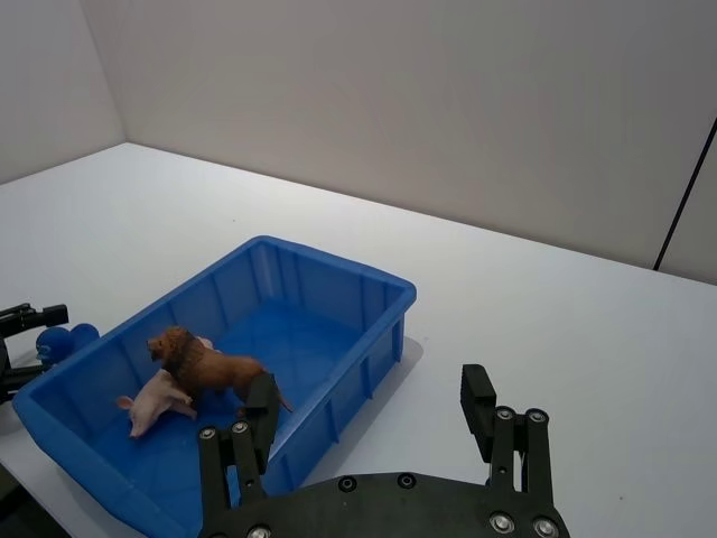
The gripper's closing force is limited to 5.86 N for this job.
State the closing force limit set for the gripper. The gripper's closing force is limited to 5.86 N.
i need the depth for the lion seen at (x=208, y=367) 12.7 inches
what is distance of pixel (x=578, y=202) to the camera 19.2 inches
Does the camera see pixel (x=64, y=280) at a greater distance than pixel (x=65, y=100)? no
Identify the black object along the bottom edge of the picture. A two-fingered robot gripper
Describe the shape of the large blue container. It is a rectangular, open-topped bin with rounded corners.
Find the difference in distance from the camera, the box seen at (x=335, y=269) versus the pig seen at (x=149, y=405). 2.6 inches
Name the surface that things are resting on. A white tabletop
